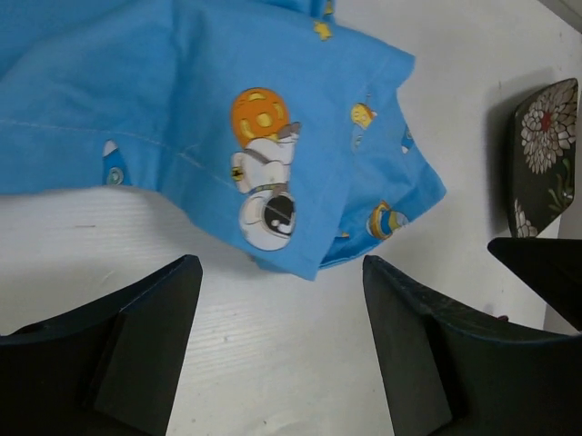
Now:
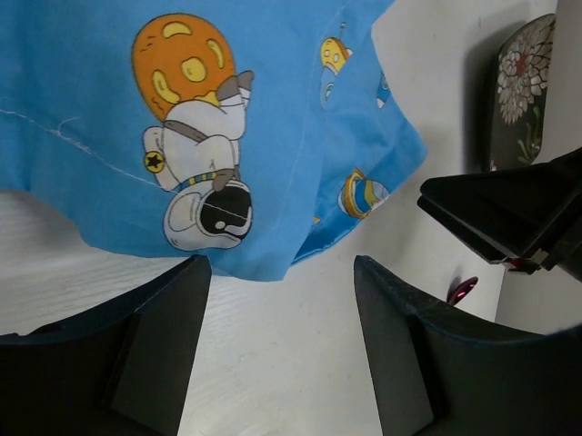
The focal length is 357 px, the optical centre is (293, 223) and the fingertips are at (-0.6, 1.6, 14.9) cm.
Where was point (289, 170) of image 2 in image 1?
[321, 191]
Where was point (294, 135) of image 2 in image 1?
[326, 168]
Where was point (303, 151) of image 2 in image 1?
[332, 180]
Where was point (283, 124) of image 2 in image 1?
[318, 159]
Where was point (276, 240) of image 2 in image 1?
[310, 240]
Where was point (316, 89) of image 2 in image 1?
[346, 139]
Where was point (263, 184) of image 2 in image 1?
[301, 198]
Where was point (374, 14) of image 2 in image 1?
[392, 84]
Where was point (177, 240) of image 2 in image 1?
[247, 231]
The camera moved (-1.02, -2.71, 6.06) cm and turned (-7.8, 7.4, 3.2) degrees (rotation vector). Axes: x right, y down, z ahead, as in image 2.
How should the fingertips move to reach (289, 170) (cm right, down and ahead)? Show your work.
Same point in image 1: (321, 191)
Lens distortion: small
Without the rotation = (321, 191) rotated by (7.8, -7.4, -3.2) degrees = (272, 141)
Disparity in y = 141 - 170 = -29 px
Pixels from centre = 141 - 223 = -82 px
Depth = (focal length * move down - pixels from centre * move ahead) / disparity = (357 * (-2.71) - (-82) * 6.06) / (-29) = (-967.47 - (-496.92)) / (-29) = -470.55 / (-29) = 16.2 cm
Right of the camera = (x - centre x) * depth / focal length = (289 - 293) * 16.2 / 357 = -0.2 cm
Down from the camera = (y - centre y) * depth / focal length = (170 - 223) * 16.2 / 357 = -2.4 cm
From the fingertips = (right, down, depth) - fingertips = (-0.2, -2.4, 16.2) - (-0.6, 1.6, 14.9) = (0.4, -4.0, 1.3) cm
Between the fingers? no
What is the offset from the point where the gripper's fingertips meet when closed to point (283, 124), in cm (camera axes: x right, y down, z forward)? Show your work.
Same point in image 1: (318, 159)
Lens distortion: small
Without the rotation = (318, 159) rotated by (7.8, -7.4, -3.2) degrees = (267, 107)
Disparity in y = 107 - 124 = -17 px
Pixels from centre = 107 - 223 = -116 px
Depth = (focal length * move down - pixels from centre * move ahead) / disparity = (357 * (-2.71) - (-116) * 6.06) / (-17) = (-967.47 - (-702.96)) / (-17) = -264.51 / (-17) = 15.6 cm
Right of the camera = (x - centre x) * depth / focal length = (283 - 293) * 15.6 / 357 = -0.4 cm
Down from the camera = (y - centre y) * depth / focal length = (124 - 223) * 15.6 / 357 = -4.3 cm
From the fingertips = (right, down, depth) - fingertips = (-0.4, -4.3, 15.6) - (-0.6, 1.6, 14.9) = (0.2, -5.9, 0.7) cm
Between the fingers? no
